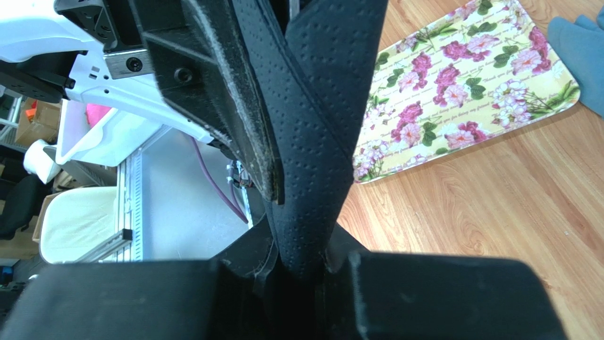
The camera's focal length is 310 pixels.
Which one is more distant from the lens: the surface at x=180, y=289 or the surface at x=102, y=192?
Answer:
the surface at x=102, y=192
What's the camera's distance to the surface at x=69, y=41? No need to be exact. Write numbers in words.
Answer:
two hundred seventy-three millimetres
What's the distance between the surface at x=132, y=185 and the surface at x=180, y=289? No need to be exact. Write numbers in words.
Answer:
nine hundred sixty millimetres
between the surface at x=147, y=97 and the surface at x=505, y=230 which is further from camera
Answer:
the surface at x=147, y=97
